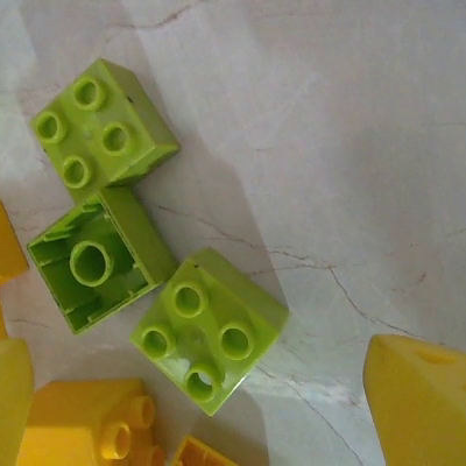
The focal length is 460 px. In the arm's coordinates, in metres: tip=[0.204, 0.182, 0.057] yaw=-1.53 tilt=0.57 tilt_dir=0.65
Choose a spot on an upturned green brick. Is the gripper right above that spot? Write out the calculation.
Upturned green brick: pixel (99, 262)
Going straight down, the gripper lands at: (231, 324)
Error right in the image ≈ -0.042 m
Error up in the image ≈ 0.014 m
Image right, in the arm's axes = (cos(yaw), sin(yaw)) = (cos(-1.53), sin(-1.53)) = (0.041, -0.999)
Image up, in the arm's axes = (-sin(yaw), cos(yaw)) = (0.999, 0.041)
Move = error right × image right + error up × image up = -0.042 × (0.041, -0.999) + 0.014 × (0.999, 0.041) = (0.012, 0.043) m
New position = tip + move = (0.204, 0.182) + (0.012, 0.043) = (0.216, 0.225) m
Length of the move = √(0.012² + 0.043²) = 0.045 m
Lined up (within 0.02 m)? 0.045 ≥ 0.02, so no
